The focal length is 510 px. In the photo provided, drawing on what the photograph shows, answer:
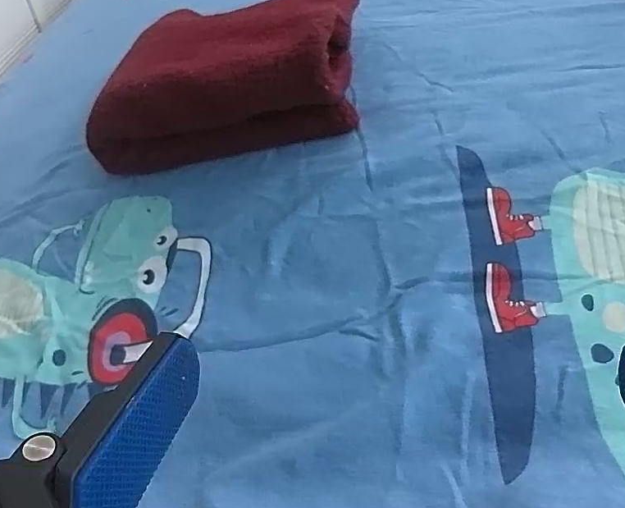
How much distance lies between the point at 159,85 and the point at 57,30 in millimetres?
704

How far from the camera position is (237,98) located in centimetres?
39.0

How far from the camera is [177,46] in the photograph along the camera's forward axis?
0.448 meters

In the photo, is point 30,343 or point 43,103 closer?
point 30,343

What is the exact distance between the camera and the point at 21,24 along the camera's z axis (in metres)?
1.319

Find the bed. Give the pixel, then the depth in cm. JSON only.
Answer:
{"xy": [587, 23], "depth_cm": 44.5}

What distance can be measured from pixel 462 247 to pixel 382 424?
0.404ft

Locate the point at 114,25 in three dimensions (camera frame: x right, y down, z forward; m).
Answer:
(-0.364, -0.378, 0.781)

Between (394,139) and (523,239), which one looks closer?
(523,239)

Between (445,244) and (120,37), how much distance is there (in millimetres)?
661

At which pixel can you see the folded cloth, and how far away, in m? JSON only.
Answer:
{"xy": [234, 76], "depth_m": 0.382}

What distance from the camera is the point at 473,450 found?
9.09 inches

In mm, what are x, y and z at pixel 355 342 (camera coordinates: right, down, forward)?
(23, 51, 288)

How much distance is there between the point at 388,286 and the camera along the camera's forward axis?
1.006 feet

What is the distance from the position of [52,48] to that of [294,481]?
2.897 feet

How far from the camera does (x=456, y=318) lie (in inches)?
11.05

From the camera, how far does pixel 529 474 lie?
214mm

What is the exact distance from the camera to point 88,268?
39.2 cm

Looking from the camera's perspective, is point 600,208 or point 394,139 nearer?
point 600,208
